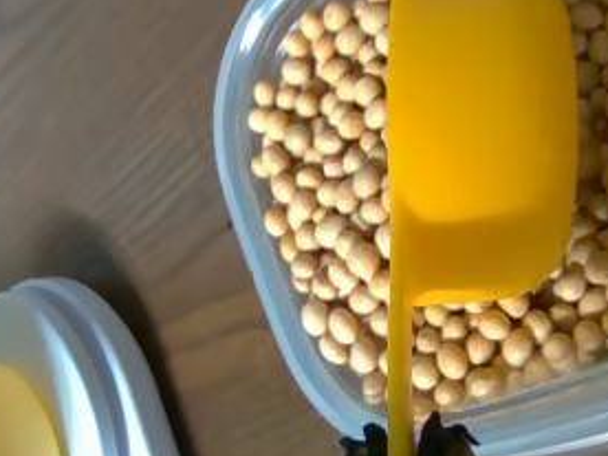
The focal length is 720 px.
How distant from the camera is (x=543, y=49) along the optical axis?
106 mm

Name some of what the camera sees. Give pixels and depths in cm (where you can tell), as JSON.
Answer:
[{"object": "yellow scoop", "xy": [476, 111], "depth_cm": 10.3}, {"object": "clear tub", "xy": [230, 111]}]

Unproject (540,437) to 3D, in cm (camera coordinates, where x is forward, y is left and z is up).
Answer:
(12.5, -4.3, -3.8)

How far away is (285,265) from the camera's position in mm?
170

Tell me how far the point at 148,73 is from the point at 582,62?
8.85 inches

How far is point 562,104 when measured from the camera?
0.105 meters

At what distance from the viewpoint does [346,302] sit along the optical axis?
160mm

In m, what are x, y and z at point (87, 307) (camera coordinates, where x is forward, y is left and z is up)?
(0.330, 0.095, -0.035)

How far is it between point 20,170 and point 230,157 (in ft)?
0.891

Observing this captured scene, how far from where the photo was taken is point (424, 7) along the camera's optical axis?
0.351 feet

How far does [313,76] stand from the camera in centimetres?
16.9

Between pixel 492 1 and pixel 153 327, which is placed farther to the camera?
pixel 153 327

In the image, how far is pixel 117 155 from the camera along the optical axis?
0.344 m

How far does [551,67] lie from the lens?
0.106 meters

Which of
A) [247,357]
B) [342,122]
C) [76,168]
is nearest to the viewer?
[342,122]

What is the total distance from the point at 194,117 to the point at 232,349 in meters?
0.097

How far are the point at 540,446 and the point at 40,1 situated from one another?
35.2cm

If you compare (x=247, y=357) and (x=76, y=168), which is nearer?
(x=247, y=357)
